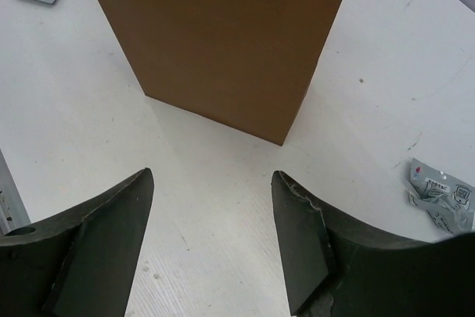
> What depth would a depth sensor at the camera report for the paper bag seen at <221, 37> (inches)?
~9.4 inches
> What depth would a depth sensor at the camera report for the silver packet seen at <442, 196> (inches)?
~14.1 inches
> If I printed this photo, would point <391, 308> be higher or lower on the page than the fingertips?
lower
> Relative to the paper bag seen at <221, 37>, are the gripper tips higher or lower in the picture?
lower
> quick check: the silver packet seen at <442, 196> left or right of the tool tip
right
